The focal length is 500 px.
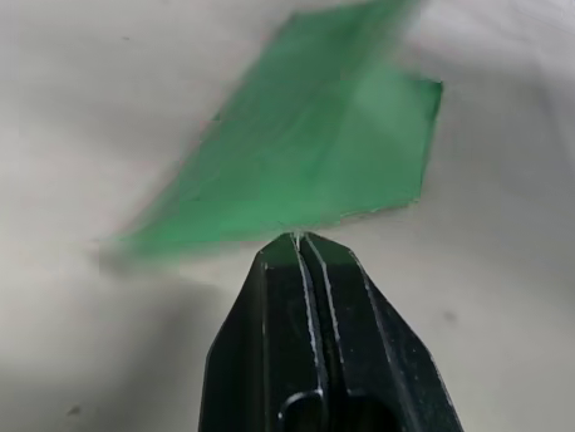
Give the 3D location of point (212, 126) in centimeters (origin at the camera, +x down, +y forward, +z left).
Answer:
(-3.0, 16.2, 2.5)

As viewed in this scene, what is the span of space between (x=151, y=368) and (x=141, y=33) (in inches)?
5.05

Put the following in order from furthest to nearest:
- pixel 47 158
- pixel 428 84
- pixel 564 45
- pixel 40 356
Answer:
pixel 564 45
pixel 428 84
pixel 47 158
pixel 40 356

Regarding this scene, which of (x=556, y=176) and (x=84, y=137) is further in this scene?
(x=556, y=176)

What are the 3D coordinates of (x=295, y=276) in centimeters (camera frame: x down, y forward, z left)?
(0.9, 7.5, -0.1)

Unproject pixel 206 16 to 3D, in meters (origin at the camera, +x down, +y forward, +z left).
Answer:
(-0.082, 0.201, 0.033)

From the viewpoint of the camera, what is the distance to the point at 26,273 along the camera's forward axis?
11.6 cm

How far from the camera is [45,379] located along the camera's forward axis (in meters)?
0.103

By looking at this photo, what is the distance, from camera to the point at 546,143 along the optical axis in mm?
221

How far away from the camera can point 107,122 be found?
151 mm

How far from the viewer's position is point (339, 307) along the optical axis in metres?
0.069

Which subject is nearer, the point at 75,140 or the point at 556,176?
the point at 75,140

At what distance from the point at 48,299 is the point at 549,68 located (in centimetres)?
26.9

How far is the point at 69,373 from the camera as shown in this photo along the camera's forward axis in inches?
4.11

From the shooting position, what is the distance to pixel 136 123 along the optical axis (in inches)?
6.07

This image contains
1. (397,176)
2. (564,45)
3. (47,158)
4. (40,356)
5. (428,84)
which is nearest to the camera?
(40,356)

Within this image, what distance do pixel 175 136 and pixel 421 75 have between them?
122mm

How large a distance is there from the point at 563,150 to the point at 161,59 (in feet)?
0.574

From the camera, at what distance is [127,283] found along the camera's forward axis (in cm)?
12.1

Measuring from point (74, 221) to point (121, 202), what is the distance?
0.013 meters

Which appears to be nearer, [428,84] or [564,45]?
[428,84]

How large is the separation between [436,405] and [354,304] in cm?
1.7

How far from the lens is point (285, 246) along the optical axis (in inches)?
3.37
